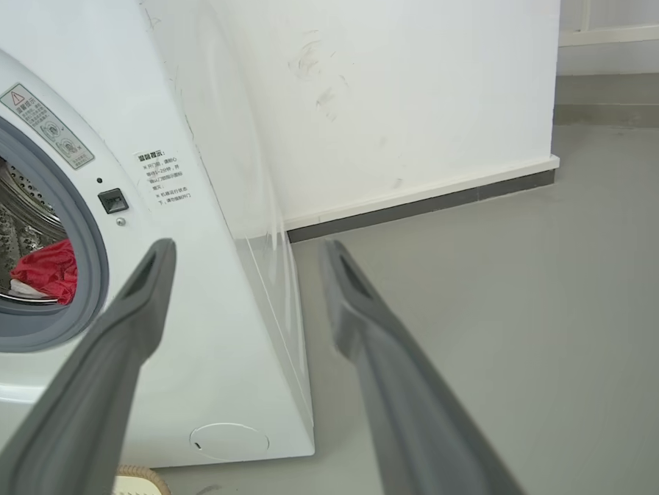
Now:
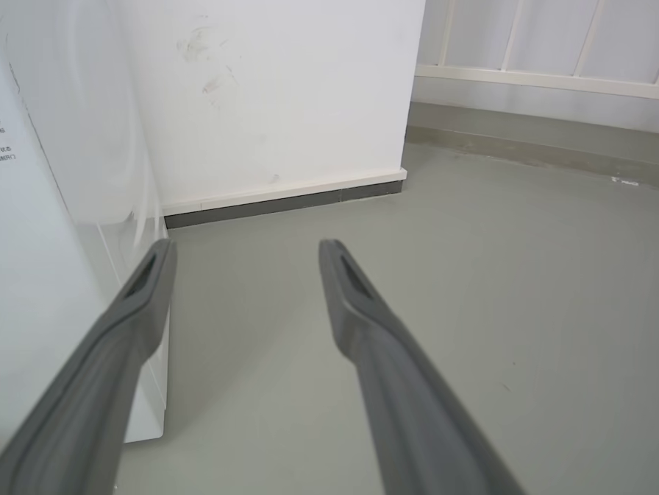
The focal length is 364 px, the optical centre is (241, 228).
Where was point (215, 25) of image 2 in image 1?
[326, 37]
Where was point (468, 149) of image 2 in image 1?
[636, 123]
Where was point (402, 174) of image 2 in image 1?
[554, 162]
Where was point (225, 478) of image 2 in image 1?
out of view
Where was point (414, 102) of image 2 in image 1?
[559, 76]
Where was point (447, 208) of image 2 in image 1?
[618, 196]
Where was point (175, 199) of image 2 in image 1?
[295, 214]
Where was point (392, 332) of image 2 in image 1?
on the gripper
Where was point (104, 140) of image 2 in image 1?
[242, 167]
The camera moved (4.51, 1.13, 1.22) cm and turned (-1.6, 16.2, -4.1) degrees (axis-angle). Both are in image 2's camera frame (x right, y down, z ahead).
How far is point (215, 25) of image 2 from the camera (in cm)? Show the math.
Match in image 1: (326, 37)
Lens distortion: small
With the camera's turn undone = (326, 37) rotated by (1.6, -16.2, 4.1) degrees = (236, 33)
Disparity in x = 236 − 215 = 21 px
Pixels from centre = 236 − 241 = -5 px
Depth = (focal length × move right − pixels from centre × move ahead) / disparity = (364 × 4.51 − (-5) × 1.22) / 21 = (1641.64 − (-6.1)) / 21 = 1647.74 / 21 = 78.5 cm
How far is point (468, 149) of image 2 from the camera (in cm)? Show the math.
Match in image 1: (636, 123)
Lens distortion: too large to triangulate
Depth by eye ≈ 124.3 cm
